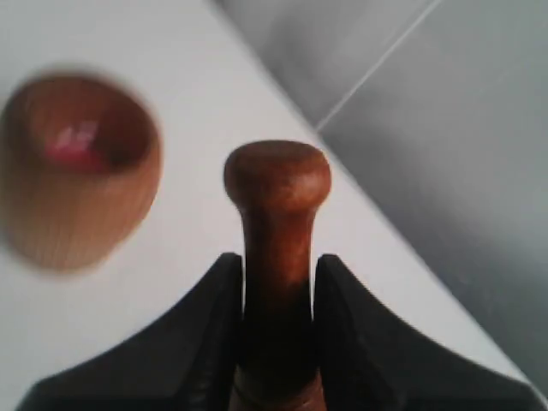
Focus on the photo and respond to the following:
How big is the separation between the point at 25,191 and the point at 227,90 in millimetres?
328

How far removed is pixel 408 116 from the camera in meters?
0.598

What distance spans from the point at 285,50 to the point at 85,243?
19.23 inches

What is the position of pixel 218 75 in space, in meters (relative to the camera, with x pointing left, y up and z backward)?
(0.070, 0.145, -0.544)

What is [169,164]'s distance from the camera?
429 mm

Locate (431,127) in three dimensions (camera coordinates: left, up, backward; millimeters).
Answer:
(-218, 85, -585)

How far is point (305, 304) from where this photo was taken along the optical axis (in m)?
0.115

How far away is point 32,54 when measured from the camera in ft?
1.363

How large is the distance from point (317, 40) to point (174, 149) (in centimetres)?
31.1

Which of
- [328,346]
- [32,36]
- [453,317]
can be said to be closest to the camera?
[328,346]

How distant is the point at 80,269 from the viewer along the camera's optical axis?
0.321m

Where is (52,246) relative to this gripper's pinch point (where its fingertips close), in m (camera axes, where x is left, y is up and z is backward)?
(0.146, -0.004, -0.159)

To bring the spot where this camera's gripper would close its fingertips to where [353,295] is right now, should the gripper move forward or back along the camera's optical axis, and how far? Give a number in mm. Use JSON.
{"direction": "back", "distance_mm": 29}

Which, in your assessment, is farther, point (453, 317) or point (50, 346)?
point (453, 317)

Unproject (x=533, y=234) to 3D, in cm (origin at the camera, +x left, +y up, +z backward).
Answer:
(-33.7, -5.9, -55.2)

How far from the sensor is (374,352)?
0.223 ft

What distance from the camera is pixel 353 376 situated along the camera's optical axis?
0.236 ft

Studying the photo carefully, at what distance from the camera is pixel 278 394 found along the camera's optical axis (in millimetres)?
113

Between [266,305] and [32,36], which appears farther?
[32,36]

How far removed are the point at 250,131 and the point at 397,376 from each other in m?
0.470

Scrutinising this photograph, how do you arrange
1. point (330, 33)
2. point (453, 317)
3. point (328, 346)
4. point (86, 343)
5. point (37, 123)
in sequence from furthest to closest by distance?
point (330, 33) → point (453, 317) → point (86, 343) → point (37, 123) → point (328, 346)

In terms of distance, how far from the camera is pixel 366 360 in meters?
0.065

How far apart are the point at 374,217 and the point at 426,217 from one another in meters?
0.132

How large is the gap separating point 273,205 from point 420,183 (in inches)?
22.07

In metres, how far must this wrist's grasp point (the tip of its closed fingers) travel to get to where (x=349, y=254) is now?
0.379

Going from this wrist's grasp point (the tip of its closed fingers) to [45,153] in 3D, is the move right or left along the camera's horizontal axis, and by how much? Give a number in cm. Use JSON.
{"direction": "left", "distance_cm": 13.3}

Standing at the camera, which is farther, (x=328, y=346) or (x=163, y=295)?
(x=163, y=295)
